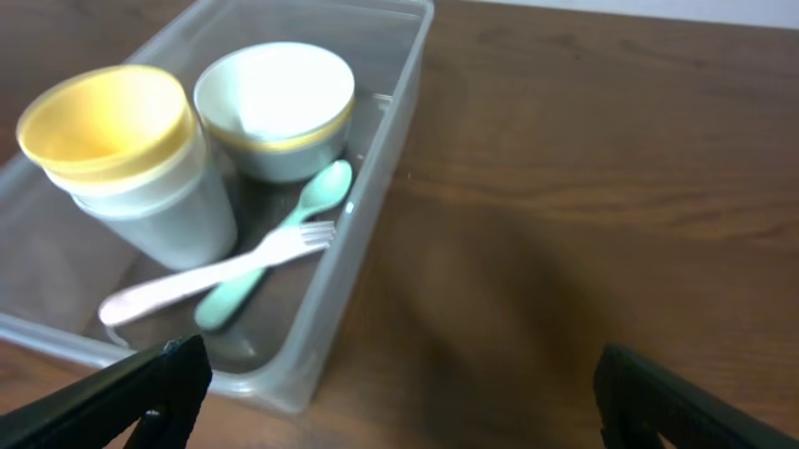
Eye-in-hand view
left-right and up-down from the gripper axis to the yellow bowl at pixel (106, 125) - 0.158 m left, 0.029 m up.
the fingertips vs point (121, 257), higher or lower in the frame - Lower.
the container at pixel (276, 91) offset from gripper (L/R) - 0.101 m left.
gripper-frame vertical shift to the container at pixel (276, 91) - 0.031 m up.
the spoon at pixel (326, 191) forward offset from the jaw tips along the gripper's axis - 0.223 m.
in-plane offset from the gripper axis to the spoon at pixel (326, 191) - 0.055 m left, 0.037 m down.
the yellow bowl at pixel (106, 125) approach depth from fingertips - 0.148 m.
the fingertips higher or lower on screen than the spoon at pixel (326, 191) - Lower.
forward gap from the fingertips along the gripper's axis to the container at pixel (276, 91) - 0.279 m.
